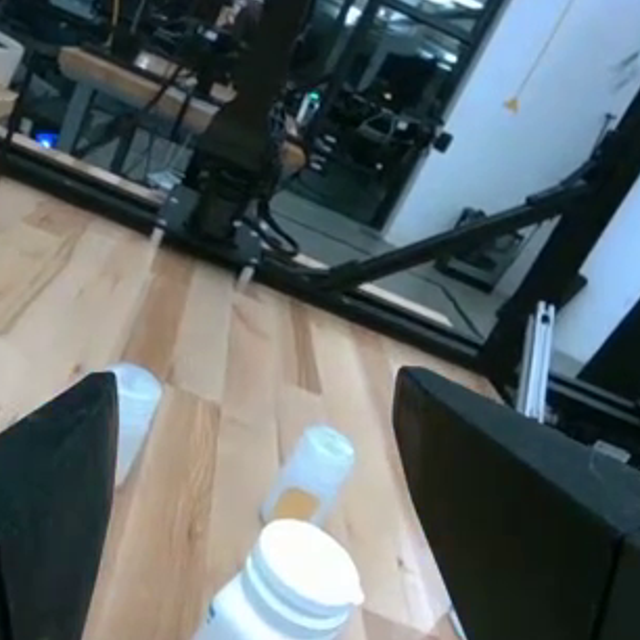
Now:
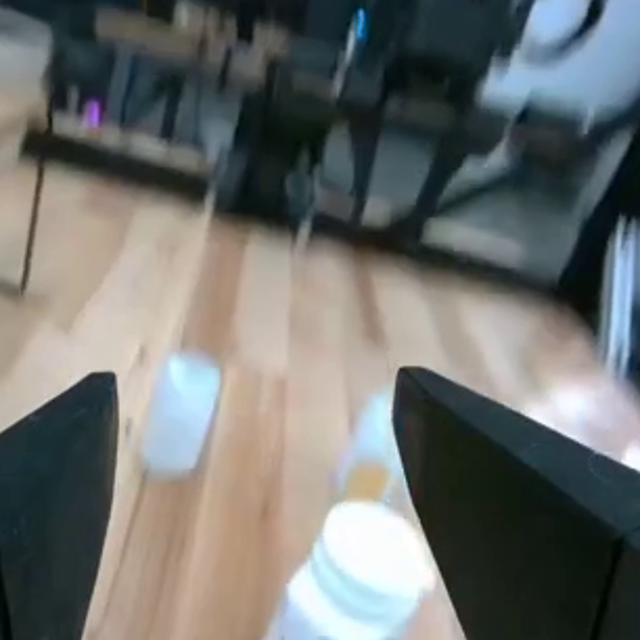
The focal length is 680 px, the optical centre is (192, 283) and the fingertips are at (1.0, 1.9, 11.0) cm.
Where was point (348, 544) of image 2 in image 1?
[285, 559]
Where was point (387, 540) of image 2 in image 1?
[325, 555]
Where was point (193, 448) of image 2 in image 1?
[126, 460]
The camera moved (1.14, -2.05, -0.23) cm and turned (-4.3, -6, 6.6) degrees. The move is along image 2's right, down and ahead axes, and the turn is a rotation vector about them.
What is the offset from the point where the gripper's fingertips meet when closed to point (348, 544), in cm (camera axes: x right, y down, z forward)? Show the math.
Match in image 1: (285, 559)
Lens distortion: small
Corrected for the turn = (285, 559) rotated by (4.3, 6, -6.6) degrees = (384, 490)
Parallax in y = 490 - 544 = -54 px
Pixels from centre = 490 - 283 = 207 px
Depth = (focal length * move down - pixels from centre * move ahead) / parallax = (680 * (-2.05) - 207 * (-0.23)) / (-54) = (-1394 - (-47.61)) / (-54) = -1346.39 / (-54) = 24.9 cm
Right of the camera = (x - centre x) * depth / focal length = (348 - 192) * 24.9 / 680 = 5.7 cm
Down from the camera = (y - centre y) * depth / focal length = (544 - 283) * 24.9 / 680 = 9.6 cm
Offset = (right, down, depth) - fingertips = (5.7, 9.6, 24.9) - (1.0, 1.9, 11.0) = (4.7, 7.7, 13.9) cm
If I closed now, would that point be between the fingertips? no
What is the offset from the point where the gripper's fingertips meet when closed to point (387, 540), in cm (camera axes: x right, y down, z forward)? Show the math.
Match in image 1: (325, 555)
Lens distortion: small
Corrected for the turn = (325, 555) rotated by (4.3, 6, -6.6) degrees = (424, 483)
Parallax in y = 483 - 540 = -57 px
Pixels from centre = 483 - 283 = 200 px
Depth = (focal length * move down - pixels from centre * move ahead) / parallax = (680 * (-2.05) - 200 * (-0.23)) / (-57) = (-1394 - (-46)) / (-57) = -1348 / (-57) = 23.6 cm
Right of the camera = (x - centre x) * depth / focal length = (387 - 192) * 23.6 / 680 = 6.8 cm
Down from the camera = (y - centre y) * depth / focal length = (540 - 283) * 23.6 / 680 = 8.9 cm
Offset = (right, down, depth) - fingertips = (6.8, 8.9, 23.6) - (1.0, 1.9, 11.0) = (5.8, 7.0, 12.6) cm
If I closed now, would that point be between the fingertips? no
